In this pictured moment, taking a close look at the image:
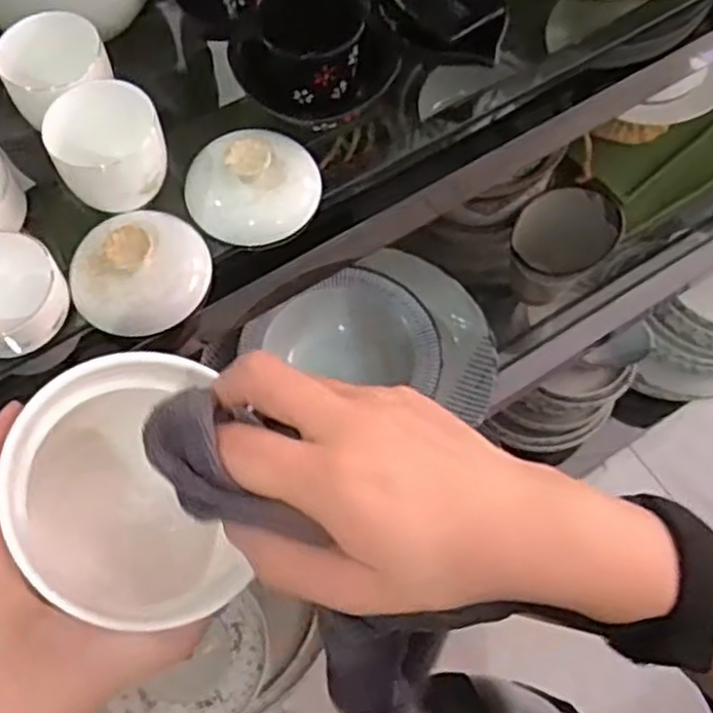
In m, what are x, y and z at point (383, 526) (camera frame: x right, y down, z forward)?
(0.008, 0.055, 0.243)

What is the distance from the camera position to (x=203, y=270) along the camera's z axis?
498 millimetres

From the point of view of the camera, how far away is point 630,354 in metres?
1.164

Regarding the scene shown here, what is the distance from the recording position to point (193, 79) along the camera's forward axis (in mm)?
694

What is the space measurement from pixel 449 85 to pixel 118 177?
0.463 m

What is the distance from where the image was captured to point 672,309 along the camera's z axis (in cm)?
121.6

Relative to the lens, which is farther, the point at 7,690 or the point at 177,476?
the point at 7,690

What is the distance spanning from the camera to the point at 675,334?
123.6 centimetres

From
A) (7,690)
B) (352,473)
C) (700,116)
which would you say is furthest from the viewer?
(700,116)

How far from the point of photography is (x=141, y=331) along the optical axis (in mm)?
481

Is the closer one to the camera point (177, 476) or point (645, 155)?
point (177, 476)

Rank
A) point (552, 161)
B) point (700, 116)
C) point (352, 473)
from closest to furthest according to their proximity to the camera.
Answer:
point (352, 473), point (552, 161), point (700, 116)

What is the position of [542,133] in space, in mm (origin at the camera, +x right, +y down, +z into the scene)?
(175, -213, 717)

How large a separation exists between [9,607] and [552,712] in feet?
0.988

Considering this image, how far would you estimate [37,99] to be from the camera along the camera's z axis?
0.502 m

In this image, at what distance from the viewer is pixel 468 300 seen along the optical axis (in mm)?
827

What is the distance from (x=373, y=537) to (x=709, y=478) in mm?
1352

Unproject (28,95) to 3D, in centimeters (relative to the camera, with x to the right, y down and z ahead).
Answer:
(-22.8, -18.2, 50.0)

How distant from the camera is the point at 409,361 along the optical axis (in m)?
0.787

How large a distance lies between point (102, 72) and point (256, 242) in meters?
0.159

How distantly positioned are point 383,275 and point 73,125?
41.3cm

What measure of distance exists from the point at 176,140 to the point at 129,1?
0.178 meters
